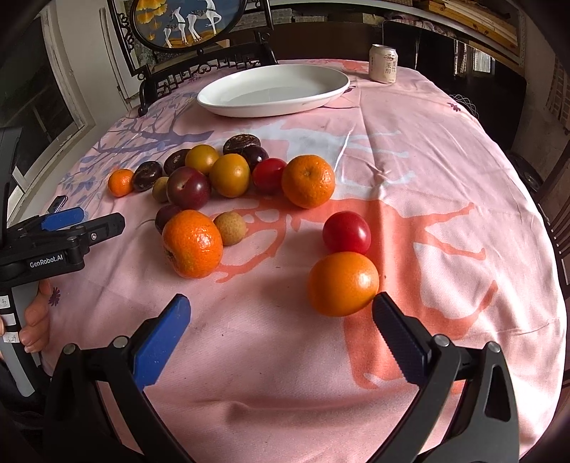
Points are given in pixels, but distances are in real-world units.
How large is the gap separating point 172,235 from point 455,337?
190 millimetres

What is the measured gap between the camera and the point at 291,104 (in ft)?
0.771

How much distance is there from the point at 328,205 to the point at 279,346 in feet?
0.370

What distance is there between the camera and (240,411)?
0.280 feet

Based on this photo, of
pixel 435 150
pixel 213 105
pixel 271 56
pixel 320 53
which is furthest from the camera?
pixel 320 53

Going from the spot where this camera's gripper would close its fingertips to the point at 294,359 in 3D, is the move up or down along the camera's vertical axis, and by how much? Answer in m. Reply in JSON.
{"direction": "down", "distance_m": 0.035}

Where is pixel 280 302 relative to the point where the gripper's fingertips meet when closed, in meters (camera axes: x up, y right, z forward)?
(-0.007, -0.002, 0.002)

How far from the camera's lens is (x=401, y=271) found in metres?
0.131

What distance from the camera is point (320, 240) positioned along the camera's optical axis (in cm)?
15.5

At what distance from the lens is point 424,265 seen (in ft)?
0.424

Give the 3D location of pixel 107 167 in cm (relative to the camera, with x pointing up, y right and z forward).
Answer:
(11.5, -30.9, 28.5)

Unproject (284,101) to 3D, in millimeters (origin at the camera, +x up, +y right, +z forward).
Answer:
(158, 2, 230)

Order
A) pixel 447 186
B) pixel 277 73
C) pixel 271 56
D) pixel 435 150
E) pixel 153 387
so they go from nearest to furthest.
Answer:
pixel 153 387, pixel 447 186, pixel 435 150, pixel 277 73, pixel 271 56

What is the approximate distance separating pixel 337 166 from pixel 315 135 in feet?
0.202

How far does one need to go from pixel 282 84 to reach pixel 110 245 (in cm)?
39.7

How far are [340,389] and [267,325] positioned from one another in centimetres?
5.8

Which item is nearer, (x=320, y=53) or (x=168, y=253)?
(x=168, y=253)

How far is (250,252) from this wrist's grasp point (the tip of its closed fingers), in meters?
0.043

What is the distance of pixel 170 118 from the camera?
349 mm

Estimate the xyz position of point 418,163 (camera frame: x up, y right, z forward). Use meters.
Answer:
(0.073, 0.143, 0.191)

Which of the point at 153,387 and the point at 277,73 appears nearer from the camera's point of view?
the point at 153,387

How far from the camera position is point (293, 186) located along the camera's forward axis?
0.153 m

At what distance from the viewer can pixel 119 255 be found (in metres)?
0.168

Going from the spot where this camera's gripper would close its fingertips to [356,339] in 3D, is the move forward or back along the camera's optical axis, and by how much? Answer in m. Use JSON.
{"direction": "back", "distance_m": 0.019}

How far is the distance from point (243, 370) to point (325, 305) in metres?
0.061

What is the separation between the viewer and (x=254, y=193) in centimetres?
19.1

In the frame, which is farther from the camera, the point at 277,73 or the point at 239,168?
the point at 277,73
